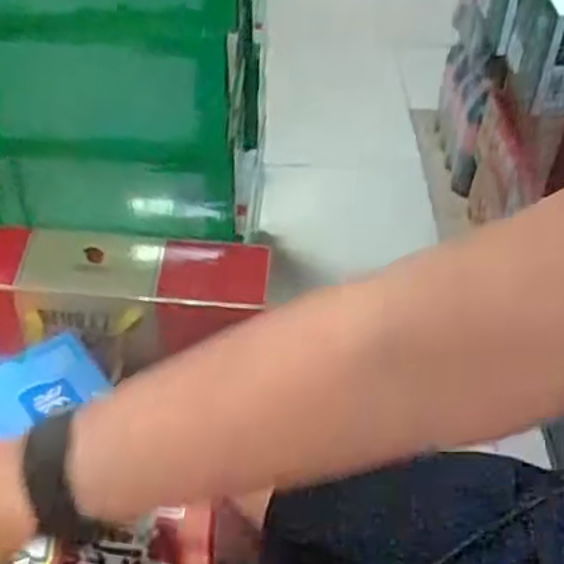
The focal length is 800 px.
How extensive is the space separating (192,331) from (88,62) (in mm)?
325

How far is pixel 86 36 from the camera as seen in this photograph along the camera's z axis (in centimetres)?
85.2

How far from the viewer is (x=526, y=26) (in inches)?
48.19

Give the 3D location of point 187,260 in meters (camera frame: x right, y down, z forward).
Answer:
(-0.131, -0.027, 1.094)

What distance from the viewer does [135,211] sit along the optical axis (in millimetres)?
1105

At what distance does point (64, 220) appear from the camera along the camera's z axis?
109.6cm

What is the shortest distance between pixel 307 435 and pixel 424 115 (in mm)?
1658

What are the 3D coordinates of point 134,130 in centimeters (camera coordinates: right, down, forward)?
(-18.2, -18.4, 98.1)

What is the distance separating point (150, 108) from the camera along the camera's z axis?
0.954 m

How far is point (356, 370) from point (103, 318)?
0.645m

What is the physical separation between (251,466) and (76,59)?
653 millimetres

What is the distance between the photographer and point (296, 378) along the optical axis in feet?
1.126

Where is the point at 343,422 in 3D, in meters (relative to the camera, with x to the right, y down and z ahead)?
(0.026, 0.061, 0.345)

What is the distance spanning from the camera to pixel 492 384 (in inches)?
13.02

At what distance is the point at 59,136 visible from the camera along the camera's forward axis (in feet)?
3.193

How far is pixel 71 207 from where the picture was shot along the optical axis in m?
1.081
